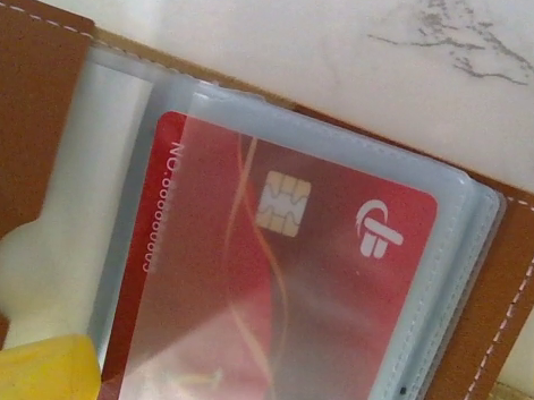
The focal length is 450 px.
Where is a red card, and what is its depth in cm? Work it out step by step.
Location: (276, 255)
Edges: (124, 281), (389, 340)
Apparent span = √((389 - 124)² + (340 - 281)²) = 271 px
Physical span ≈ 5.2 cm
Distance = focal length · physical span / apparent span = 450 · 5.2 / 271 = 8.6 cm
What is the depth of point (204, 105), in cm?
8.0
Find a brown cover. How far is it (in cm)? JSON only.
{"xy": [533, 235], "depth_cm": 9.0}
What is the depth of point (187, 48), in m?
0.094
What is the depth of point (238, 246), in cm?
8.2
